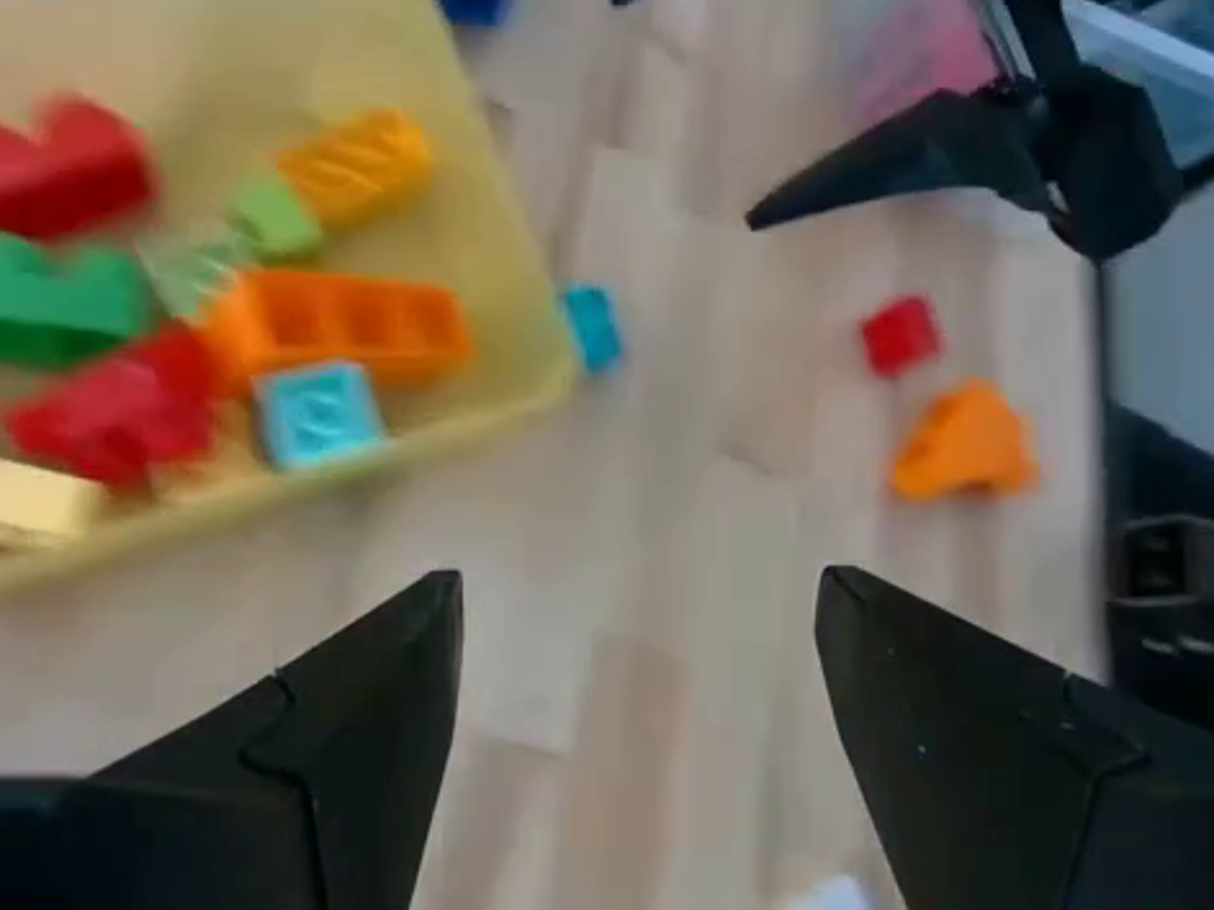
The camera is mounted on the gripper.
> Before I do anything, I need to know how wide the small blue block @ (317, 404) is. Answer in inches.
1.5in
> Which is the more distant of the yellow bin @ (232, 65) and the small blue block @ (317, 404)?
The yellow bin
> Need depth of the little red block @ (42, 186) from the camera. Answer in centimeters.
29.1cm
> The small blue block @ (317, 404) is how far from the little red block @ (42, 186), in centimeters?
12.5cm
